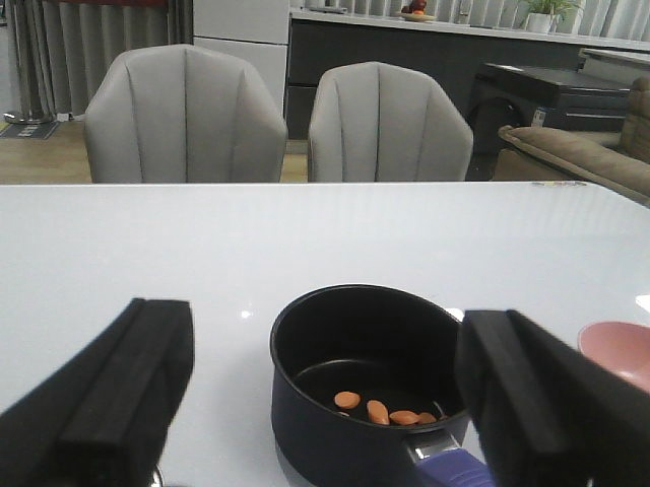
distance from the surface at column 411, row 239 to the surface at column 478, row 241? 0.108 m
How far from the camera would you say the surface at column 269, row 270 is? 0.637 m
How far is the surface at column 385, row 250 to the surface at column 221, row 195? 0.300 m
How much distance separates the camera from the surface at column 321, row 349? 0.471 m
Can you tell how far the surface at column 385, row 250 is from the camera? 0.722 m
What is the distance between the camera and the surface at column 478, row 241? 0.777 m
